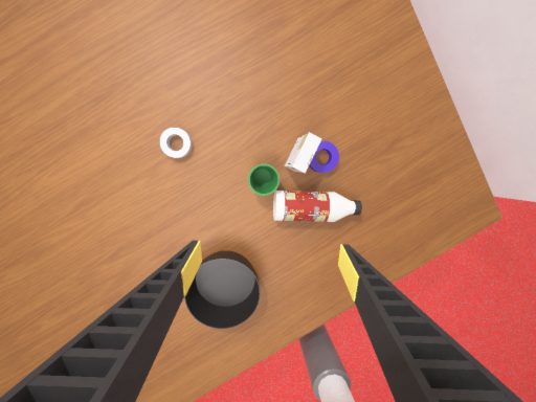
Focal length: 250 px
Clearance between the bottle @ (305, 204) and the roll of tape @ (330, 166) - 4 centimetres
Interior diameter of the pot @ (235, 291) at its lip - 14 centimetres
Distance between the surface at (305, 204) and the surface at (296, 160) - 9 centimetres
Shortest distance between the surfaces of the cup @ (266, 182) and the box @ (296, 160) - 2 centimetres
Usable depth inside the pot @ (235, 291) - 6 centimetres
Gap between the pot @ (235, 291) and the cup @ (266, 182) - 13 centimetres
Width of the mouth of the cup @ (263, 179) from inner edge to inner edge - 5 centimetres
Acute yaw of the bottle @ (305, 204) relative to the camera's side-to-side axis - 2 degrees
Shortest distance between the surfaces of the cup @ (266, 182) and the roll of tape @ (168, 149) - 13 centimetres
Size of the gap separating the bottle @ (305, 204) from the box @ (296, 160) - 4 centimetres
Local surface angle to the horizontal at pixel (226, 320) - 87 degrees
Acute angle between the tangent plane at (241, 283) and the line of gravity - 90 degrees
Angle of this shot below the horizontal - 80 degrees
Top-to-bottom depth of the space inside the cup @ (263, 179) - 6 centimetres
